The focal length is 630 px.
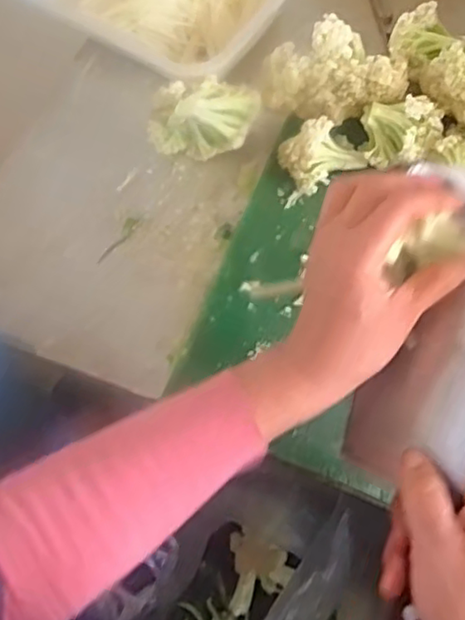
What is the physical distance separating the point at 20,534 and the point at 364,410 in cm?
21.6

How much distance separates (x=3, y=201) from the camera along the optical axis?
61.3cm

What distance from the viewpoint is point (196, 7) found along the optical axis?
23.98 inches

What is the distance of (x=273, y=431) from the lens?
1.325 feet

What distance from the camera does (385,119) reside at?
520mm

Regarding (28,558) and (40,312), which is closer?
(28,558)

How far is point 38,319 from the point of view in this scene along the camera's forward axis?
58.1 cm

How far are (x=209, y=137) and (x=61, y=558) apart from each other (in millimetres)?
356

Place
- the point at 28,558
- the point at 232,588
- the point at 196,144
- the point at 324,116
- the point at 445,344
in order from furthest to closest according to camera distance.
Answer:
the point at 232,588 > the point at 196,144 > the point at 324,116 > the point at 445,344 > the point at 28,558

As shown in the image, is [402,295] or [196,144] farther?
[196,144]

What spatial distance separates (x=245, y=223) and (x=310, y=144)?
92 millimetres

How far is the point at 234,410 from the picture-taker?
15.92 inches

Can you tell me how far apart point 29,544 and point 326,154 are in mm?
349

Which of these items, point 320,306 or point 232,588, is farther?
point 232,588

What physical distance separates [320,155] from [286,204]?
0.055 meters

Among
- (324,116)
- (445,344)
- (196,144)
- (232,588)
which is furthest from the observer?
(232,588)

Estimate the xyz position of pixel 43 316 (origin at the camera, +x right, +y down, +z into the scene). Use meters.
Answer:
(-0.161, -0.001, 0.582)

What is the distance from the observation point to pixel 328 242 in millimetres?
409

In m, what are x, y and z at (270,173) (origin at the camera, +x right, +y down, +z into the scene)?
(0.035, -0.128, 0.578)

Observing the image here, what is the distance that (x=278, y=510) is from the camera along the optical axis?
86.1cm

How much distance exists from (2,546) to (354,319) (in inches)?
8.78

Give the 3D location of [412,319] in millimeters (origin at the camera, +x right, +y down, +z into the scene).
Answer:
(113, 4, 400)

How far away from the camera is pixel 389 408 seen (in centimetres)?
44.3
